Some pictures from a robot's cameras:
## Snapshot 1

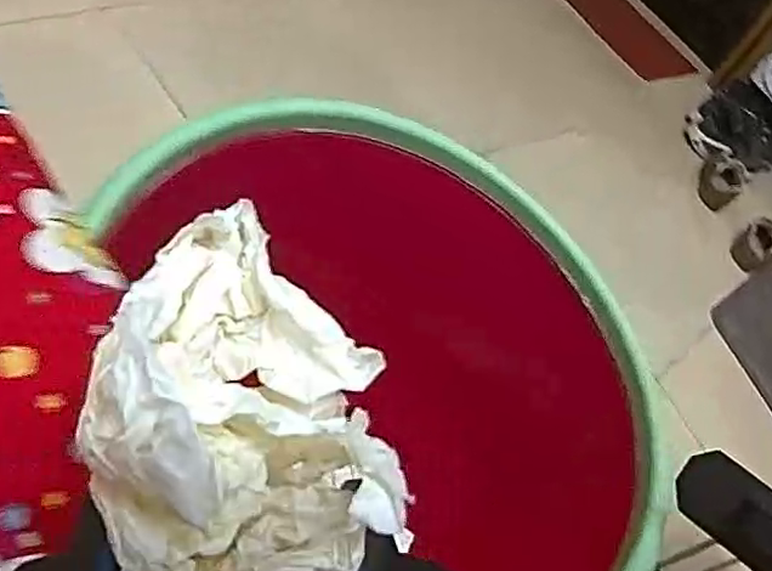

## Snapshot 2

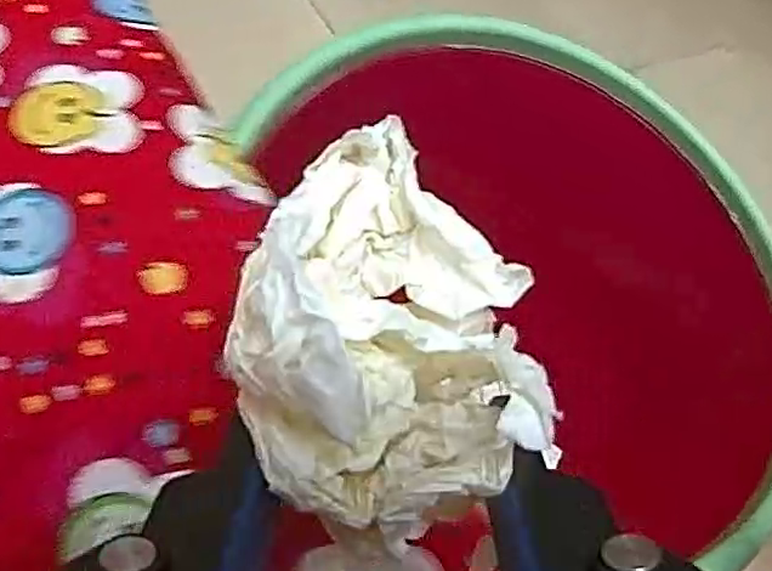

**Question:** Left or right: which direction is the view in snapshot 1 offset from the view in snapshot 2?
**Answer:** right

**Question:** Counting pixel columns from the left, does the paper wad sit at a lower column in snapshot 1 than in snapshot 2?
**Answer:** yes

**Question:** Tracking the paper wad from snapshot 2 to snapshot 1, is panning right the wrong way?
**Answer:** yes

